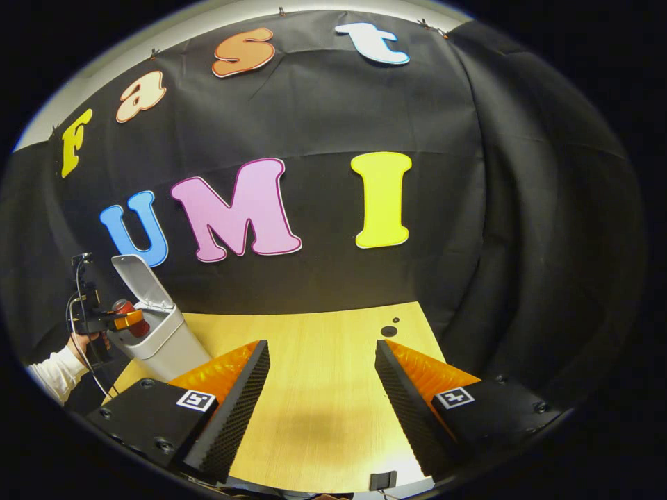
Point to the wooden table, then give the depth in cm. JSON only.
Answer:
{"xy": [316, 375], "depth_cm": 51.5}

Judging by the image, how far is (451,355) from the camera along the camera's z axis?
29.14 inches

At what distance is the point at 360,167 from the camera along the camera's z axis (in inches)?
20.79

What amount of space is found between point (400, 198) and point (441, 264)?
0.29 m

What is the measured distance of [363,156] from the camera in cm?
51.4

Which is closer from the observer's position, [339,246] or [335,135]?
[335,135]

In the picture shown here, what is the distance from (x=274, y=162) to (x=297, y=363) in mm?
633

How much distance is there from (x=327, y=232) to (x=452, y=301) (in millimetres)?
573

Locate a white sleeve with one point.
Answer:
[59,371]

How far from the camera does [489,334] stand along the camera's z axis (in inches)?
23.08

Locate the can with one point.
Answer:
(141, 328)

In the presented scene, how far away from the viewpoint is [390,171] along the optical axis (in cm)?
53.3

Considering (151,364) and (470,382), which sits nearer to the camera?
(470,382)

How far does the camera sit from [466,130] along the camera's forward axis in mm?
470

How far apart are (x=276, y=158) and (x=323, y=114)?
6.97 inches

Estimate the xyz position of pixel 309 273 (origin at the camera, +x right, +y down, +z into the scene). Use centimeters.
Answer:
(-7.4, 8.3, 69.0)

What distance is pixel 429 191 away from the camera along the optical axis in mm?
559

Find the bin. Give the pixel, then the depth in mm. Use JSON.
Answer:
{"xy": [167, 344], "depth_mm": 399}

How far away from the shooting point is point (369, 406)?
0.40m

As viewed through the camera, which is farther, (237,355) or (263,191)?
(263,191)

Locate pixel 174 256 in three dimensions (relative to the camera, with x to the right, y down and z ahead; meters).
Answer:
(-0.572, 0.024, 0.660)
